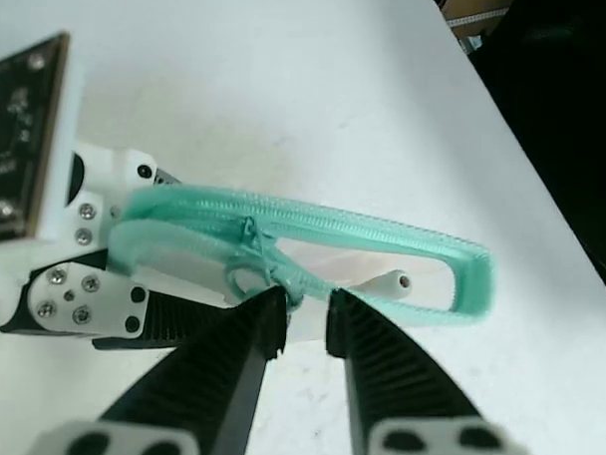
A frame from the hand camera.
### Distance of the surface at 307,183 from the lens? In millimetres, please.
417 millimetres from the camera.

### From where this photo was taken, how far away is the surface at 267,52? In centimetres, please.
I'd say 44.3 centimetres.

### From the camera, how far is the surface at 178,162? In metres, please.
The surface at 178,162 sits about 0.384 metres away.

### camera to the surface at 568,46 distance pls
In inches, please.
Approximately 19.5 inches.

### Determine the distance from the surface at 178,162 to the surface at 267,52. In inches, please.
~5.8 inches

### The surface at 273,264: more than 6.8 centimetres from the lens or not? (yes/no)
yes

